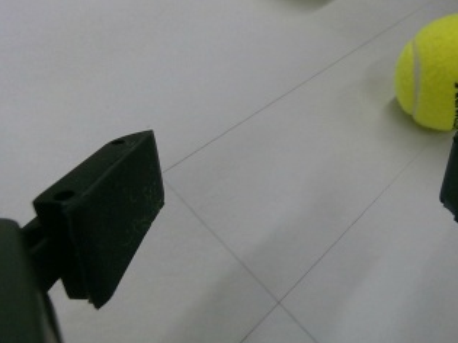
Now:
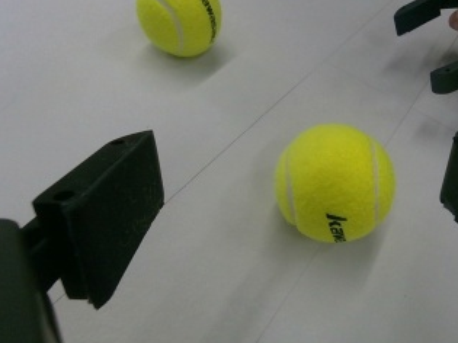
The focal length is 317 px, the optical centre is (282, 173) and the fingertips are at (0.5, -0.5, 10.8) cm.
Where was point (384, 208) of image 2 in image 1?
out of view
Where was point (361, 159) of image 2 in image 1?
out of view
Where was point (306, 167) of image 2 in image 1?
[437, 41]
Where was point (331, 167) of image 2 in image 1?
out of view
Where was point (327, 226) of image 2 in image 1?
[453, 97]
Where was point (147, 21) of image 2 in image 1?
out of view
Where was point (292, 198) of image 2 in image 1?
[420, 72]
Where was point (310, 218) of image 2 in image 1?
[437, 90]
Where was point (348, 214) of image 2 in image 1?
out of view
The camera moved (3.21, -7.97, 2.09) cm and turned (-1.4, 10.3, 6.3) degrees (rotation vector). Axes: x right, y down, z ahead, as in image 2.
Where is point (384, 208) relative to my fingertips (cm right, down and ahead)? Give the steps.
In image 1: out of view, so can't triangulate
Estimated depth ~ 16.3 cm
Right of the camera = (x - centre x) * depth / focal length = (384 - 282) * 16.3 / 317 = 5.2 cm
Down from the camera = (y - centre y) * depth / focal length = (208 - 173) * 16.3 / 317 = 1.8 cm
Offset = (right, down, depth) - fingertips = (5.2, 1.8, 16.3) - (0.5, -0.5, 10.8) = (4.7, 2.3, 5.5) cm
Would the fingertips close on that exact spot? no
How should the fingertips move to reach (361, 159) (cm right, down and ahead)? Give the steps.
In image 1: out of view, so can't triangulate
Estimated depth ~ 15.5 cm
Right of the camera = (x - centre x) * depth / focal length = (361 - 282) * 15.5 / 317 = 3.9 cm
Down from the camera = (y - centre y) * depth / focal length = (159 - 173) * 15.5 / 317 = -0.7 cm
Offset = (right, down, depth) - fingertips = (3.9, -0.7, 15.5) - (0.5, -0.5, 10.8) = (3.4, -0.2, 4.7) cm
Would the fingertips close on that exact spot? no
